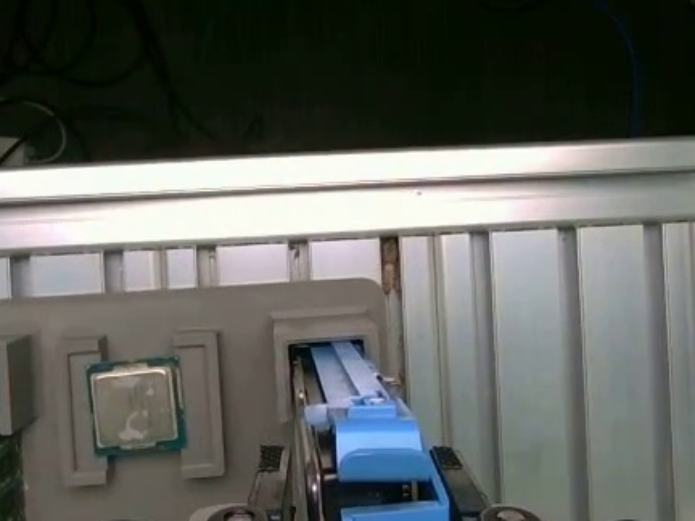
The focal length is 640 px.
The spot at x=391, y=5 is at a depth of 42.8 inches.
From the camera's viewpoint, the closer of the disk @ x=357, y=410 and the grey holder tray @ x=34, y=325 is the disk.
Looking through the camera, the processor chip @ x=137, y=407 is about 9.9 inches away.
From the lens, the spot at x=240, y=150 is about 42.4 inches away.
